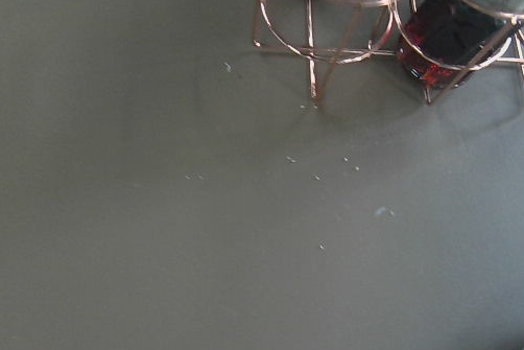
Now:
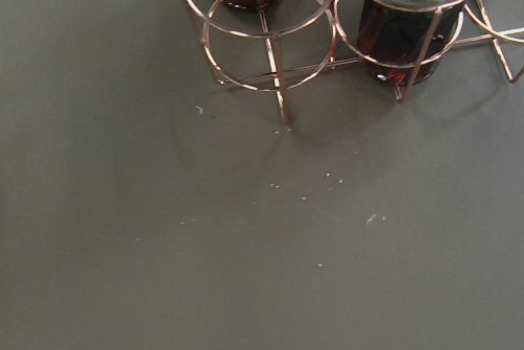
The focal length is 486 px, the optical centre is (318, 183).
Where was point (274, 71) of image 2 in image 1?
[310, 46]
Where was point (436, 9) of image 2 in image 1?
[513, 17]
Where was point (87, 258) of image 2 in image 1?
[80, 195]
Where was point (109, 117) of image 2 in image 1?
[128, 51]
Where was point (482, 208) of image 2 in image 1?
[488, 223]
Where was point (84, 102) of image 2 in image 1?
[103, 29]
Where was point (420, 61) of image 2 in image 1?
[470, 65]
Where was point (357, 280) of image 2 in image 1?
[359, 270]
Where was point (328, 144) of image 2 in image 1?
[351, 130]
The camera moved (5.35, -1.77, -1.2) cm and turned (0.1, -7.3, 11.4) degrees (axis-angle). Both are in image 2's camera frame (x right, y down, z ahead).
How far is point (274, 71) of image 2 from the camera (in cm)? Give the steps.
Match in image 1: (310, 46)
Lens distortion: small
With the camera's turn undone = (310, 46) rotated by (-0.1, 7.3, -11.4) degrees = (345, 45)
Disparity in x = 345 - 274 = 71 px
Pixels from centre = 345 - 318 = 27 px
Depth = (focal length * move right - pixels from centre * move ahead) / disparity = (486 * 5.35 - 27 * (-1.2)) / 71 = (2600.1 - (-32.4)) / 71 = 2632.5 / 71 = 37.1 cm
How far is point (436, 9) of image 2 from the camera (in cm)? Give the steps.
Match in image 1: (513, 17)
Lens distortion: small
With the camera's turn undone = (513, 17) rotated by (-0.1, 7.3, -11.4) degrees = (549, -35)
Disparity in x = 549 - 436 = 113 px
Pixels from centre = 549 - 318 = 231 px
Depth = (focal length * move right - pixels from centre * move ahead) / disparity = (486 * 5.35 - 231 * (-1.2)) / 113 = (2600.1 - (-277.2)) / 113 = 2877.3 / 113 = 25.5 cm
